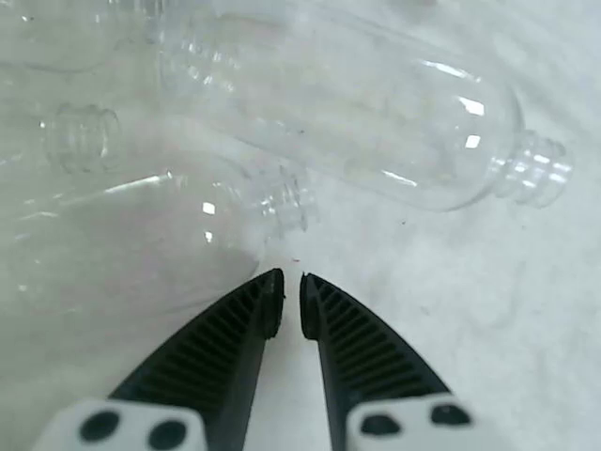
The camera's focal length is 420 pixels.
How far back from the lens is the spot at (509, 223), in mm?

175

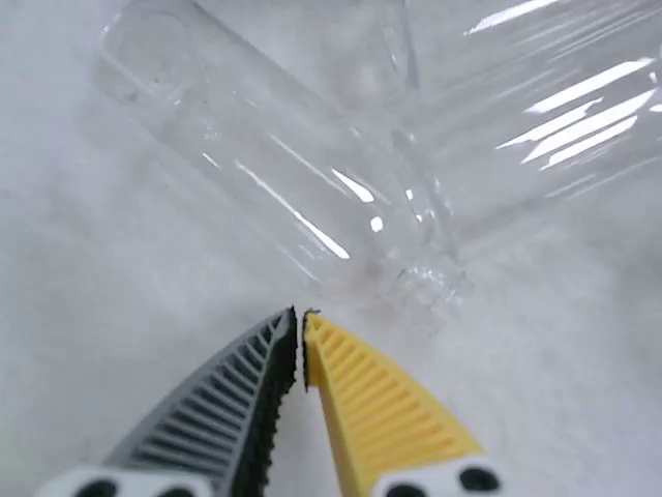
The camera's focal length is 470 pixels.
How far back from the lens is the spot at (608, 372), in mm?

134

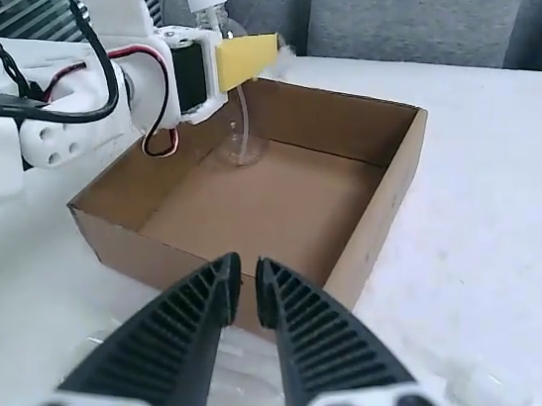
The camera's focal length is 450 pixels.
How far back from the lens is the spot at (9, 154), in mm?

163

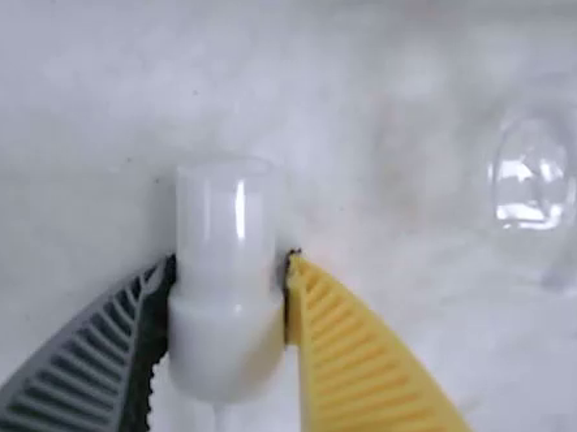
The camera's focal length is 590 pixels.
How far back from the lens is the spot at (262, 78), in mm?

129

